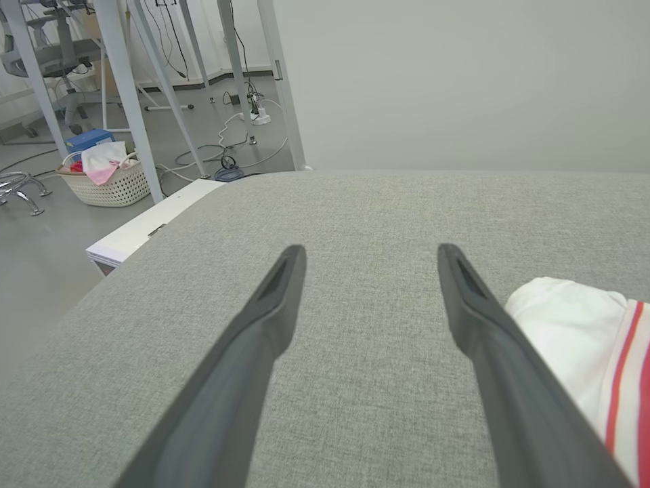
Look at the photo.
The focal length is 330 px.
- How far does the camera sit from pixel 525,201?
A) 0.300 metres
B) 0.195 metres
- A
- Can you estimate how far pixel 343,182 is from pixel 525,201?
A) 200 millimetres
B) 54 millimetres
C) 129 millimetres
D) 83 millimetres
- A
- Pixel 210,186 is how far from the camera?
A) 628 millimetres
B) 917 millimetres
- B
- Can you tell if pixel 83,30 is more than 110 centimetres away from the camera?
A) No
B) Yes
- B
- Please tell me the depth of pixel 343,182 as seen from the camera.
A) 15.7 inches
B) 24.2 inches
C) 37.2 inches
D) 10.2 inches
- A
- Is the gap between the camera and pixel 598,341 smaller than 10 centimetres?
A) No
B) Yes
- A
